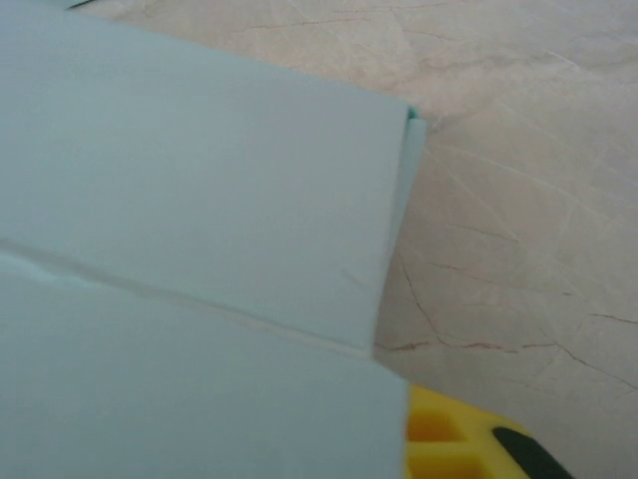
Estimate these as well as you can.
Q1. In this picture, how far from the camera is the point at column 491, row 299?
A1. about 13.3 cm

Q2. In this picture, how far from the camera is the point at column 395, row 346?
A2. about 13.4 cm

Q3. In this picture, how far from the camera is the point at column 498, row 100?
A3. about 16.2 cm

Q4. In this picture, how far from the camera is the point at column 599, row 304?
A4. about 12.6 cm

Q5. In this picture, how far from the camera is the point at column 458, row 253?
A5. about 14.1 cm

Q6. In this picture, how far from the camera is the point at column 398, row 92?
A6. about 17.4 cm

